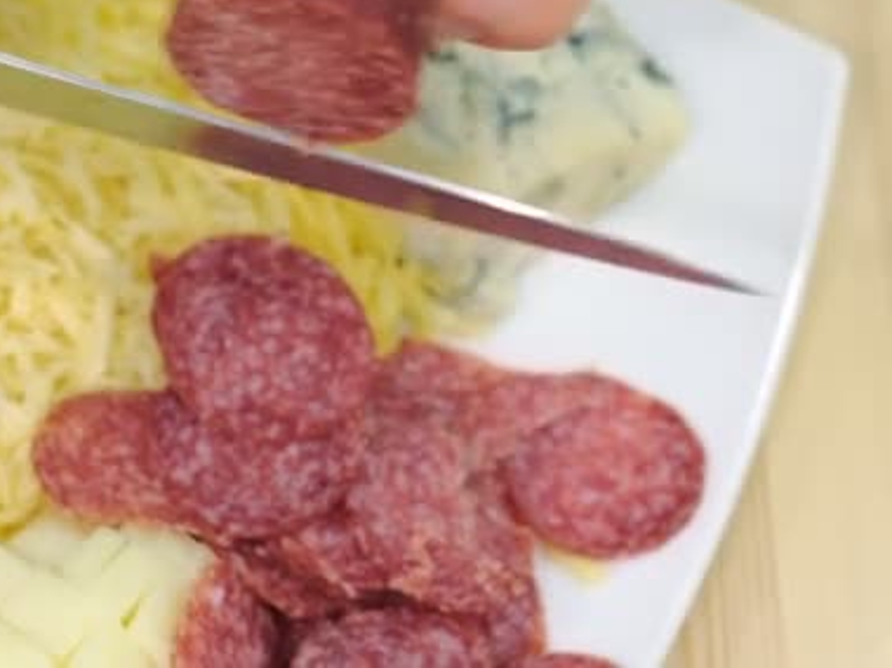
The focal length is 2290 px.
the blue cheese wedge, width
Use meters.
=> 0.067 m
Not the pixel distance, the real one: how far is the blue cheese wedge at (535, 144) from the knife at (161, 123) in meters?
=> 0.118 m
